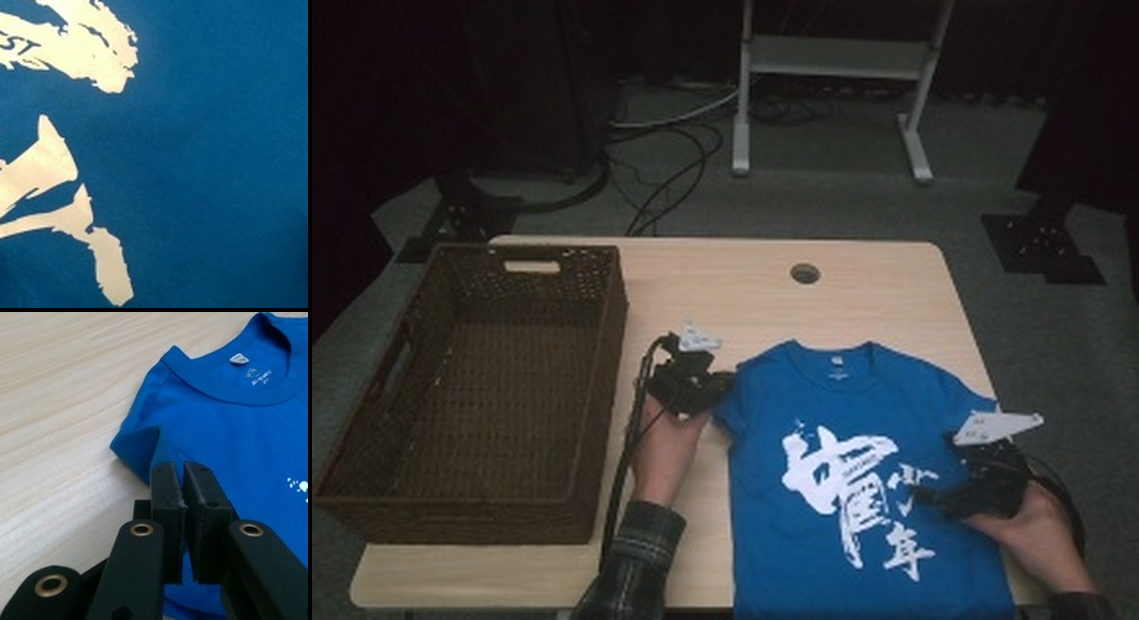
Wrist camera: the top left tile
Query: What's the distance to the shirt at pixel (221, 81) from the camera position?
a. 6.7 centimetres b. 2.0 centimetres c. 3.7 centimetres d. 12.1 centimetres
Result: d. 12.1 centimetres
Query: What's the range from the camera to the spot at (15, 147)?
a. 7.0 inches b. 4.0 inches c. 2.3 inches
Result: b. 4.0 inches
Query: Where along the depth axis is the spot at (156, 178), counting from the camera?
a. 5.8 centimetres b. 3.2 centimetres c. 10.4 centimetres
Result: c. 10.4 centimetres
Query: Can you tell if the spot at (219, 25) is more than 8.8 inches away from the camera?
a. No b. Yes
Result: a. No
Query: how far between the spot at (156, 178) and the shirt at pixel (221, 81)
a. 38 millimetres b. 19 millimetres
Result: a. 38 millimetres
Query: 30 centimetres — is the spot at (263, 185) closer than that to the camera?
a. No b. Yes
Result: b. Yes
